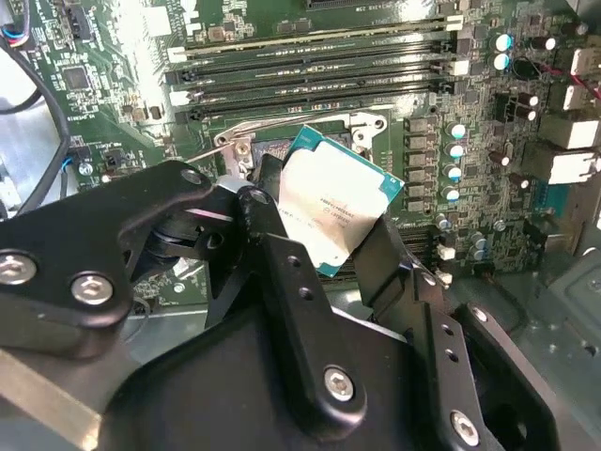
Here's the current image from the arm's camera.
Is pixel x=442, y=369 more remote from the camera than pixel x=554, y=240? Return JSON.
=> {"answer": false}
